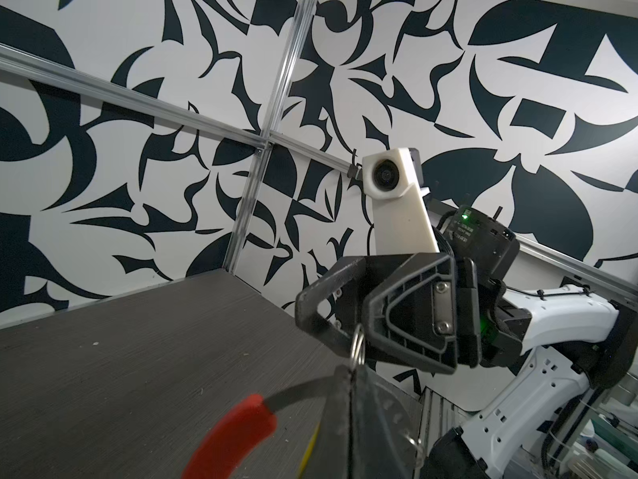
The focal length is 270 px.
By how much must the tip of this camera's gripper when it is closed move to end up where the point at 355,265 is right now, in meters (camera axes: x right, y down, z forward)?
(0.016, -0.031, 0.086)

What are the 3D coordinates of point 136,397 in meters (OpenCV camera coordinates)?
(-0.292, 0.239, 0.483)

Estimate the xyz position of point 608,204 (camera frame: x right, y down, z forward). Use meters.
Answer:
(0.629, -0.071, 0.505)

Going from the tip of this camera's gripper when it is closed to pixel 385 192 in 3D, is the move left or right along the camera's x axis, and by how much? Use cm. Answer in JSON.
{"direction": "right", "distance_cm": 3.8}

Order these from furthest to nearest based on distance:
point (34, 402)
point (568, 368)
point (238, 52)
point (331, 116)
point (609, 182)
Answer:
point (331, 116) > point (238, 52) > point (609, 182) > point (34, 402) > point (568, 368)

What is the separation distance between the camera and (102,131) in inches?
21.54

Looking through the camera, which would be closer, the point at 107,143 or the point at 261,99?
the point at 107,143

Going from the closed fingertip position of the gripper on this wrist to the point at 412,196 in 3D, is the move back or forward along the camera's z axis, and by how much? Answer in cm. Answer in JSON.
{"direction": "forward", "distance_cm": 8.9}

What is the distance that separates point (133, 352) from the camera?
1.827 ft

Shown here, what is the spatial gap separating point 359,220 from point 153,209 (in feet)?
1.718

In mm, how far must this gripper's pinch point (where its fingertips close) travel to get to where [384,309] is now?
35

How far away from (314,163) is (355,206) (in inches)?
7.35

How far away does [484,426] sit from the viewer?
383 mm

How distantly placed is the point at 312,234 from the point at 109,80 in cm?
54.9

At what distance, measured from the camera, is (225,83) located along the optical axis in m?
0.699

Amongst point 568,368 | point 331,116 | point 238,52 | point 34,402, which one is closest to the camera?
point 568,368

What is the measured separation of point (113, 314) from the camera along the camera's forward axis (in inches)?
24.61

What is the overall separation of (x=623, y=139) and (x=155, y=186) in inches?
41.08

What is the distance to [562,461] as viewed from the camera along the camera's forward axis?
568 mm

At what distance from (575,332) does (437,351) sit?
30.7 centimetres

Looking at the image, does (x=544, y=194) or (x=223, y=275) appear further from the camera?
(x=223, y=275)

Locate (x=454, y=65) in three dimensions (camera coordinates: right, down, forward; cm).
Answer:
(34.2, -41.0, 62.1)

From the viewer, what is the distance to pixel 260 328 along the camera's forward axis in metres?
0.732

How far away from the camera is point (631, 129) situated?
476 millimetres

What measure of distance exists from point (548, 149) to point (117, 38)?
2.904 feet

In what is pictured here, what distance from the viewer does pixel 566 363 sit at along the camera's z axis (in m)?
0.351

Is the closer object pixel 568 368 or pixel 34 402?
pixel 568 368
